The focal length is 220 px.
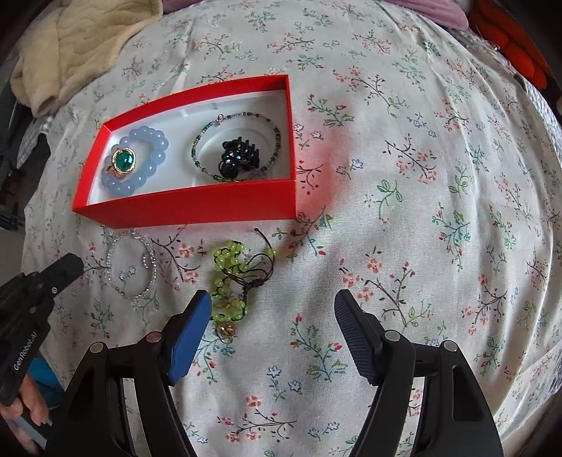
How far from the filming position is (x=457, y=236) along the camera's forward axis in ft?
0.434

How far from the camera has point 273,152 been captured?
0.430 ft

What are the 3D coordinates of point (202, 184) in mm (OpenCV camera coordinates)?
(-48, -35, 135)

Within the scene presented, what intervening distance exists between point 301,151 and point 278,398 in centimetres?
19.7

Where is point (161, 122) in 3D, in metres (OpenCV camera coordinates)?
(-0.099, -0.100, 0.149)

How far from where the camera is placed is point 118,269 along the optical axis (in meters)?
0.164

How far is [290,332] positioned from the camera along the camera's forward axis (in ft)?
0.460

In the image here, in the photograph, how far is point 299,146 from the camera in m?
0.173

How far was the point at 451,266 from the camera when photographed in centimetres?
12.9

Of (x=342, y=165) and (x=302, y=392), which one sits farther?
(x=342, y=165)

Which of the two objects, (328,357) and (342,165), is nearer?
(328,357)

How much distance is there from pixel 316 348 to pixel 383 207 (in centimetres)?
11.2

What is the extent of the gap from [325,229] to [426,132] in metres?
0.153

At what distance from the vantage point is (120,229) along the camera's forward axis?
17.2cm

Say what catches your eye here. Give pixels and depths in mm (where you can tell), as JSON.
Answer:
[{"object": "green bead bracelet", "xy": [228, 257]}, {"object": "gold ring", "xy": [125, 162]}, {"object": "red box", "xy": [193, 207], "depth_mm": 131}, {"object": "silver bracelet", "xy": [112, 253]}, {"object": "beige blanket", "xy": [77, 46]}, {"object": "thin beaded bracelet", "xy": [200, 141]}]

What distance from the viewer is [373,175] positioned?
0.151 metres

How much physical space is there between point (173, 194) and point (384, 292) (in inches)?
5.90
